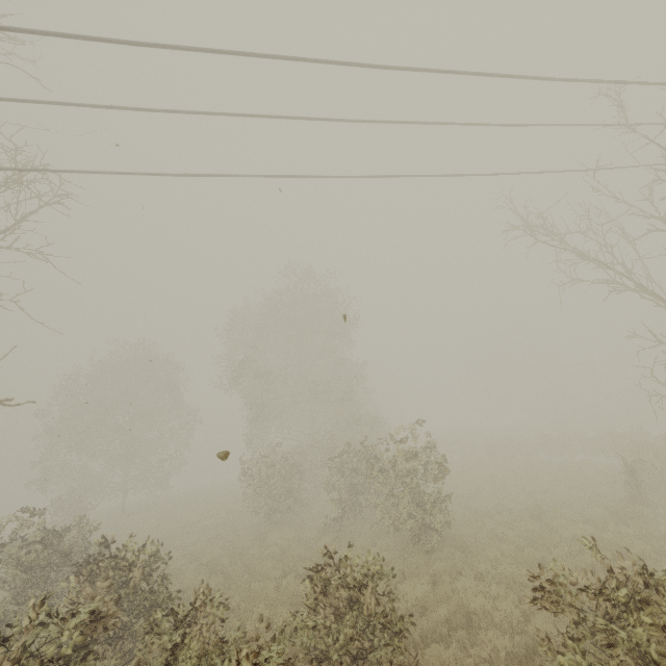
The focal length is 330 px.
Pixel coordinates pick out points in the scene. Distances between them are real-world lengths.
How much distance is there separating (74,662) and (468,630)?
7425mm

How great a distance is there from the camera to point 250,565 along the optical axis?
476 inches

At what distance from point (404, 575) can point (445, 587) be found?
2.41 m

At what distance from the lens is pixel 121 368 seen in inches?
1176

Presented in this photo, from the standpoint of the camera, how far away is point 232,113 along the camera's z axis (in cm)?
668

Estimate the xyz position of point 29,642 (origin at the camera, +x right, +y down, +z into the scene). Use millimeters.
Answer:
(-4167, 4253, 4574)

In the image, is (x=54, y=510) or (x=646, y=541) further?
(x=54, y=510)

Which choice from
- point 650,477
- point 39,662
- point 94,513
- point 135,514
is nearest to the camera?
point 39,662

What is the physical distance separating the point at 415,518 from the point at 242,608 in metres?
5.98

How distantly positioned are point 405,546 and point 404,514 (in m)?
1.43

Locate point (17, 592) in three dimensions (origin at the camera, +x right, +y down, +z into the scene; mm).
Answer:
(-8877, 7297, 9359)

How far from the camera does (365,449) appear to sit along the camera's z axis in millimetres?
12742

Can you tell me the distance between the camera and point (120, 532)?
22.0m

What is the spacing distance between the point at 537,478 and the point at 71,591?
2056 centimetres

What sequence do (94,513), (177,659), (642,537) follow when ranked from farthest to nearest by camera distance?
(94,513)
(642,537)
(177,659)

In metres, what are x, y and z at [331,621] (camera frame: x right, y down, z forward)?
(-0.03, 4.85, 5.59)

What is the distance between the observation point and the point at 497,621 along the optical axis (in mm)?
6840

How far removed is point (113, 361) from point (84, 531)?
22.0 metres

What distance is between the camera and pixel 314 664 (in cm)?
537

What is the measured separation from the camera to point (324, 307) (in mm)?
30375

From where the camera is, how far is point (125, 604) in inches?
283

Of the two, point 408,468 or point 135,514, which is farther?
point 135,514

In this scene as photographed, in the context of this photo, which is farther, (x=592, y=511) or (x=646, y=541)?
(x=592, y=511)
